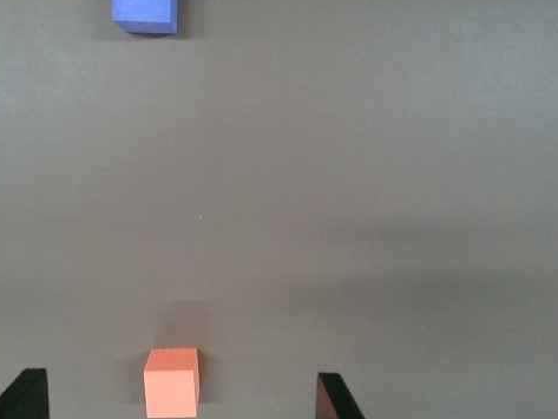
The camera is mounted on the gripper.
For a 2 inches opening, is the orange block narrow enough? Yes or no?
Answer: No
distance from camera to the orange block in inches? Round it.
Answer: The distance between the lens and the orange block is 22 inches.
